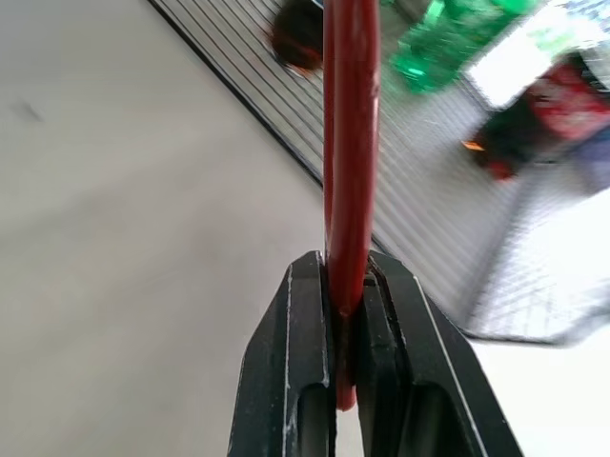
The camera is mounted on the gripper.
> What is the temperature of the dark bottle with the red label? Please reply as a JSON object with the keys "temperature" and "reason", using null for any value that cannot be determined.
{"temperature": null, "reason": "The temperature of the bottle cannot be determined from a photo."}
> Checking: how far is the spot at (351, 133) from my camera right now in m? Reply in plain English.
Looking through the camera, the spot at (351, 133) is about 0.060 m away.
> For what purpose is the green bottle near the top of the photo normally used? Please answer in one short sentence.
It is normally used for holding a liquid, such as a drink.
> Is the gap between the camera and the point at (396, 338) smaller than 0.05 m? Yes or no?
no
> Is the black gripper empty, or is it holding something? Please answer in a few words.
Holding a long red object.
